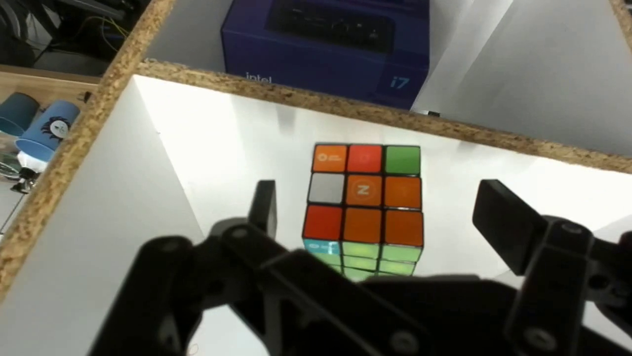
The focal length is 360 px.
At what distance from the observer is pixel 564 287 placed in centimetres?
8.3

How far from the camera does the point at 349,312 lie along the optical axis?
0.250ft

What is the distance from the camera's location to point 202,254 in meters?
0.106

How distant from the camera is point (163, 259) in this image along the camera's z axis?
0.319ft

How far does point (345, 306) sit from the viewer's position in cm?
7.8

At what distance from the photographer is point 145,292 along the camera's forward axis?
86 millimetres

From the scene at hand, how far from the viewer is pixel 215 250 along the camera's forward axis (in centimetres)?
10.7
